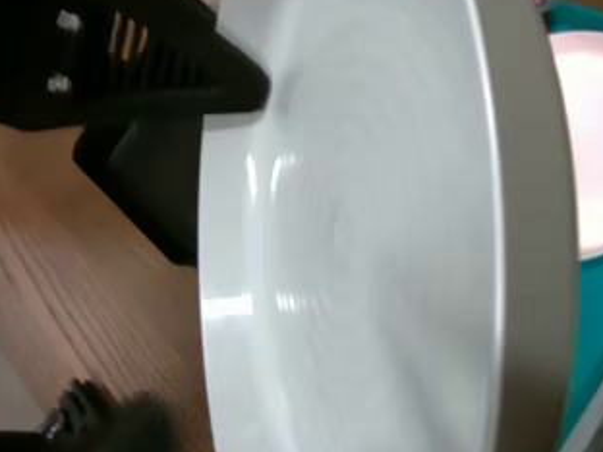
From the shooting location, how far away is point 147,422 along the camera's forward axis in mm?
86

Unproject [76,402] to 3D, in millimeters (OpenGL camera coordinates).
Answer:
(-210, -167, -638)

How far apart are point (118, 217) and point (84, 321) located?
0.12m

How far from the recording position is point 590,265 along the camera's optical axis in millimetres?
411

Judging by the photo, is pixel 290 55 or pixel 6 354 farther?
pixel 6 354

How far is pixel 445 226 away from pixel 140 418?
0.06 metres

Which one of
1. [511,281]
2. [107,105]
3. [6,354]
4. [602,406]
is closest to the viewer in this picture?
[511,281]

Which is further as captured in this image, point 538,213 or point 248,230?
point 248,230

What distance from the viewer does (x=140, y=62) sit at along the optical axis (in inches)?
8.42

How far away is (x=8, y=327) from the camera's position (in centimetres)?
76.8

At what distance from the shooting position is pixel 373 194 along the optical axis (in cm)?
14.9

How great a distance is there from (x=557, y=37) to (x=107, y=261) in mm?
509

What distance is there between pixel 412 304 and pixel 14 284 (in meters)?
0.75

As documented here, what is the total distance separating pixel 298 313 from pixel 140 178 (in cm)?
56.2

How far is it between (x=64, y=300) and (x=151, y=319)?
5.62 inches

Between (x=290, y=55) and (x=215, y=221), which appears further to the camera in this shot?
(x=215, y=221)

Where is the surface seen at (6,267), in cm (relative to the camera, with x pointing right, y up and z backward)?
(-35.0, -4.9, -81.4)

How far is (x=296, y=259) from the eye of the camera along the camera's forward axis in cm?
19.8

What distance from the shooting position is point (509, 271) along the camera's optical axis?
71 mm

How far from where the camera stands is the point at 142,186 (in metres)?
0.72

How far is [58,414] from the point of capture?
635mm

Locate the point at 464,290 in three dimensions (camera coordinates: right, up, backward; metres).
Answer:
(0.030, -0.012, -0.112)

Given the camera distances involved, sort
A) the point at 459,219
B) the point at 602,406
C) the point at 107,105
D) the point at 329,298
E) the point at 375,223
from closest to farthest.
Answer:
1. the point at 459,219
2. the point at 375,223
3. the point at 329,298
4. the point at 107,105
5. the point at 602,406
